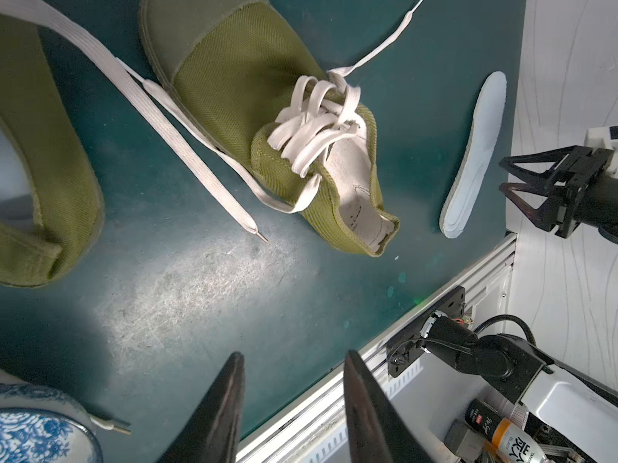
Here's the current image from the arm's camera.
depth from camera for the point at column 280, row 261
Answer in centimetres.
26.8 cm.
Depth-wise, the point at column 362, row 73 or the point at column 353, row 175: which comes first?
The point at column 353, row 175.
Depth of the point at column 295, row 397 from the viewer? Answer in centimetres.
33.3 cm.
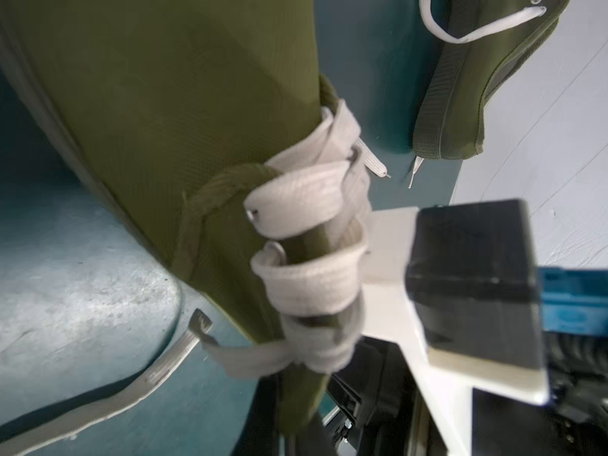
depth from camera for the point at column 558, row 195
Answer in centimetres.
49.8 cm.
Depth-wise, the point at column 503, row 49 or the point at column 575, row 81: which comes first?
The point at column 503, row 49.
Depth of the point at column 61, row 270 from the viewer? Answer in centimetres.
9.4 cm.
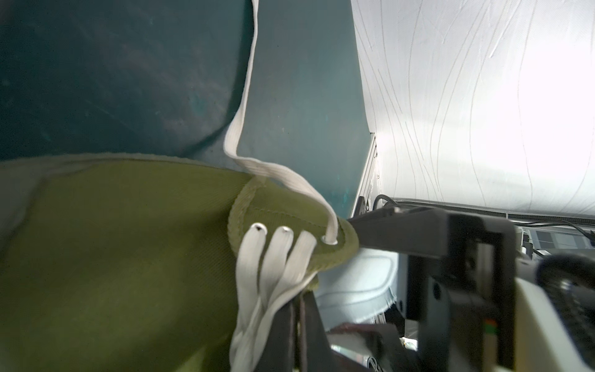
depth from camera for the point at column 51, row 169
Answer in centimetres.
7.8 cm.
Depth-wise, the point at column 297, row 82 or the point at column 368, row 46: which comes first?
The point at column 297, row 82.
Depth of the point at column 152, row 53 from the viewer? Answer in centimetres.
10.5 cm.
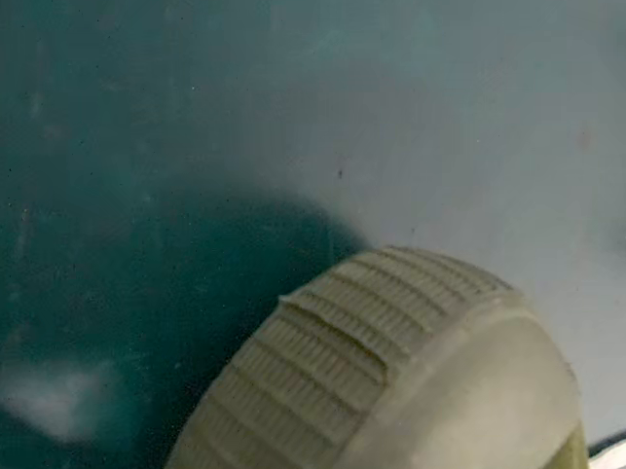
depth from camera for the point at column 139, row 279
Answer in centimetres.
9.2 cm.
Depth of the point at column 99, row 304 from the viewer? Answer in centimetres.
8.8 cm.
